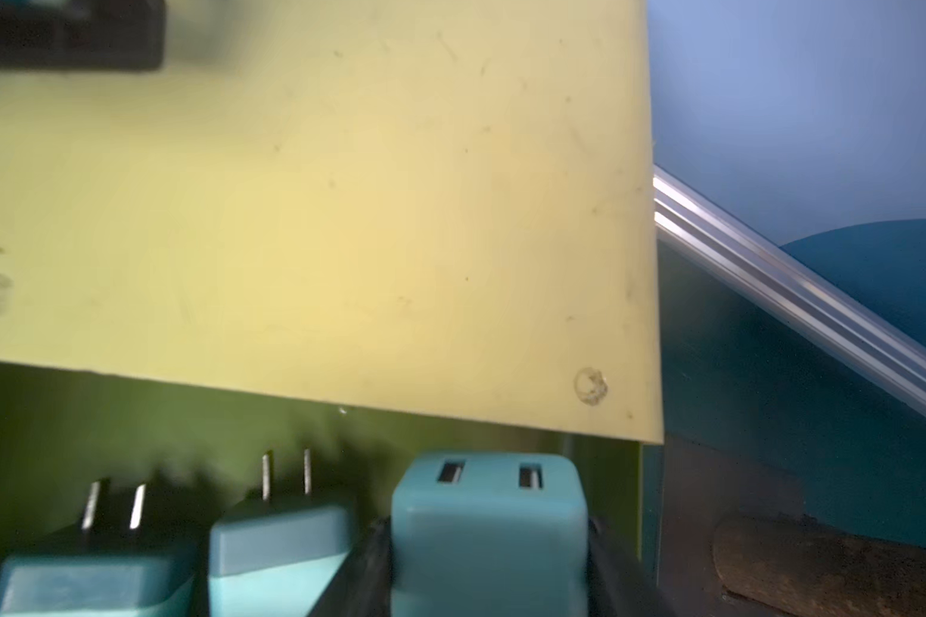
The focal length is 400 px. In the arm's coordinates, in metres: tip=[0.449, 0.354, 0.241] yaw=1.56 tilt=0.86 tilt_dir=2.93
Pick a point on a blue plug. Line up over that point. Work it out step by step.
Blue plug: at (490, 576)
Spot straight below the gripper: (470, 559)
Gap right in the image ≈ 0.000 m
Gap up in the image ≈ -0.001 m
Image right, in the arm's axes = (cos(yaw), sin(yaw)) = (cos(1.56), sin(1.56)) = (0.011, 1.000)
Image up, in the arm's axes = (-sin(yaw), cos(yaw)) = (-1.000, 0.011)
Move = gap right × image right + gap up × image up = 0.000 × (0.011, 1.000) + (-0.001) × (-1.000, 0.011) = (0.001, 0.000) m
Target = tip + move = (0.449, 0.354) + (0.001, 0.000) = (0.450, 0.354) m
Distance to move = √(0.001² + 0.000²) = 0.001 m
Lined up before moving (within 0.02 m)? 0.001 < 0.02, so yes
